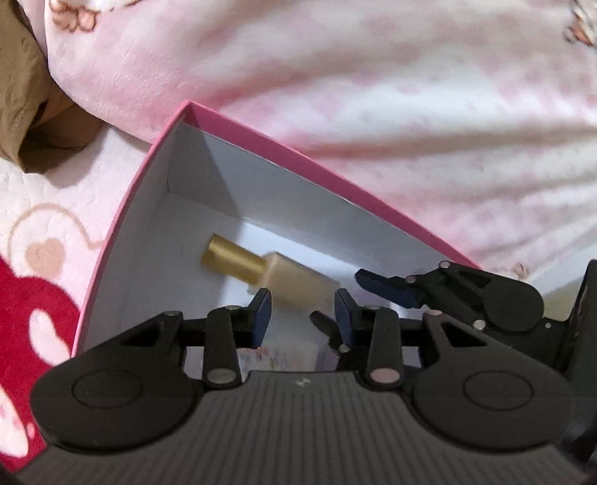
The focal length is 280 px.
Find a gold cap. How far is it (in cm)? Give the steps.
Location: (224, 258)
Edges: (207, 248), (260, 276)
Apparent size = sqrt((260 - 207)**2 + (276 - 248)**2) = 60 px
True size ~ 4.3 cm
Distance from the camera = focal length * true size / apparent size = 280 * 4.3 / 60 = 20.1 cm
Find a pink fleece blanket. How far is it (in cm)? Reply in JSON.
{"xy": [461, 110], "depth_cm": 13.8}
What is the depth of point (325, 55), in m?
0.120
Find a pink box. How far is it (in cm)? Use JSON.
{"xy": [212, 175], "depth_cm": 16.6}
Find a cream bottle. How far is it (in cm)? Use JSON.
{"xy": [295, 285], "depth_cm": 20.1}
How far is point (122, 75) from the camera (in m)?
0.110
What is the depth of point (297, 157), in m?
0.138
